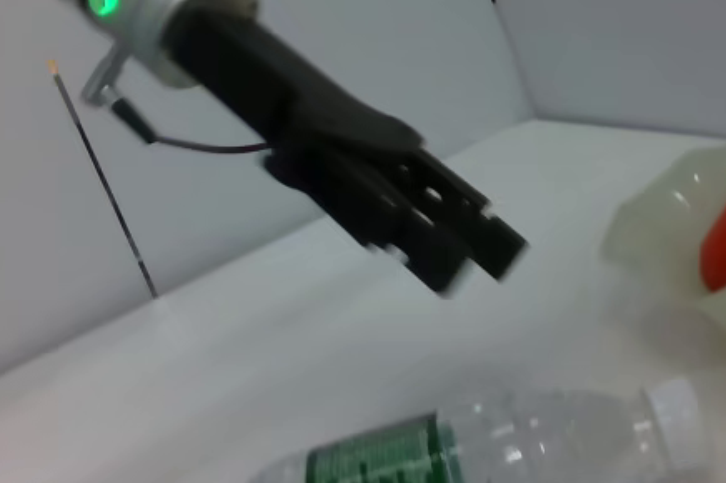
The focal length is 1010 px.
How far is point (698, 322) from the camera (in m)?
0.510
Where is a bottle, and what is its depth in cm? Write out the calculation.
Position in the image: (497, 455)
Endpoints: (263, 468), (705, 442)
Apparent size = √((705 − 263)² + (468 − 442)²) = 443 px
Physical size ≈ 17.1 cm
Distance = focal length × physical size / apparent size = 1010 × 17.1 / 443 = 39.0 cm
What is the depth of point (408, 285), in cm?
69.8
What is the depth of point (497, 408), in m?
0.396
